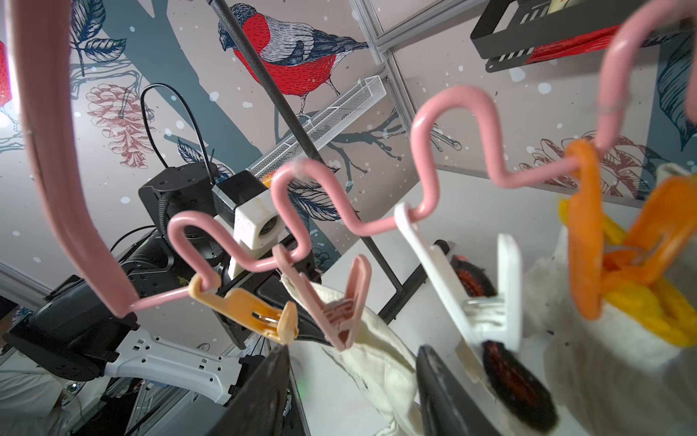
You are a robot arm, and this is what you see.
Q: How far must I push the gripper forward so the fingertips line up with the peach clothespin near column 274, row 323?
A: Looks like 7.8 cm.
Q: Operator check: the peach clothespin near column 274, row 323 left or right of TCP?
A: Left for the peach clothespin near column 274, row 323.
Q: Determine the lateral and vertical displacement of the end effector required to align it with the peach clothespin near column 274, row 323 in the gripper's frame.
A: It's 6.2 cm to the left and 7.4 cm down in the gripper's frame.
